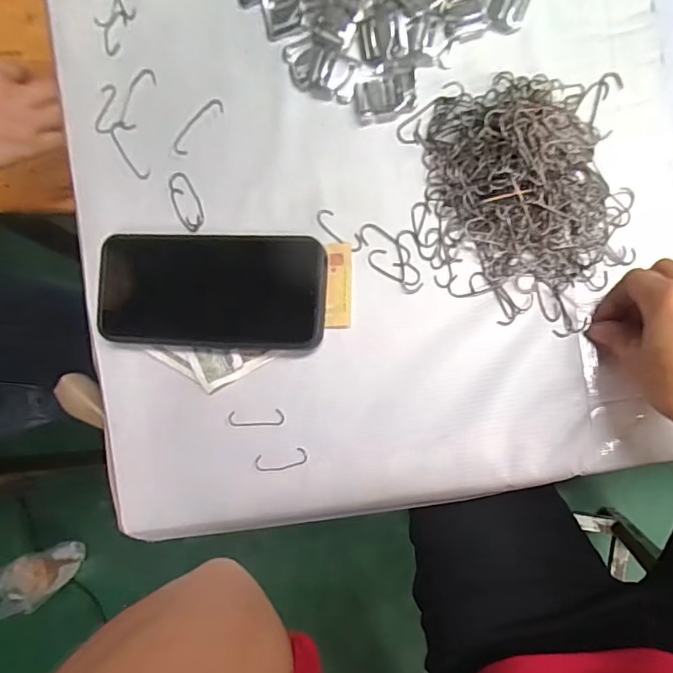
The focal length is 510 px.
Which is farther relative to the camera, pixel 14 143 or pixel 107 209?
pixel 14 143

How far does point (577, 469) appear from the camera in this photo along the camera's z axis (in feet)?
1.045

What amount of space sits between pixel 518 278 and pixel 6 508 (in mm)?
1451

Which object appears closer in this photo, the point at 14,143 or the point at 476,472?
the point at 476,472

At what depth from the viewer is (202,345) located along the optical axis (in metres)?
0.413

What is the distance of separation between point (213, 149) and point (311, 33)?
11.1cm

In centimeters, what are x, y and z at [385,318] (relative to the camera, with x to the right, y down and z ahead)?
(3.8, -1.0, 37.7)

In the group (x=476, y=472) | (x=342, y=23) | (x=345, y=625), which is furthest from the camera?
(x=345, y=625)

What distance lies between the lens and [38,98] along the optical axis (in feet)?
2.078

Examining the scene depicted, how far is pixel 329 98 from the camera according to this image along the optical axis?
1.384ft

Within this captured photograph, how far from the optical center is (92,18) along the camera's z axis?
495mm

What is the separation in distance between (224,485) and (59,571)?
1.150 m

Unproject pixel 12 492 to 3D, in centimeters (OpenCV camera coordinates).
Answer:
(-76.6, 39.6, 134.1)

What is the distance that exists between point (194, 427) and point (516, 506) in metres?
0.266

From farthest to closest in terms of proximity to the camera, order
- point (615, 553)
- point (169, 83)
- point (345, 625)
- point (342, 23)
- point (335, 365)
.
point (345, 625)
point (615, 553)
point (169, 83)
point (342, 23)
point (335, 365)

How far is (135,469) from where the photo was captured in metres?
0.415

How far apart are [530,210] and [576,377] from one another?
11.8cm

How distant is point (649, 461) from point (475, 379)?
134 mm

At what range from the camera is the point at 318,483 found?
14.44 inches

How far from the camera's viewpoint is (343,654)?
108.2 centimetres

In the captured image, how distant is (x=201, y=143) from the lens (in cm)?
44.9

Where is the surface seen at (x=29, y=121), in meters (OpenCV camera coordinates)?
(-0.293, -0.200, 0.618)

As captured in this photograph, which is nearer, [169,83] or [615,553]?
[169,83]
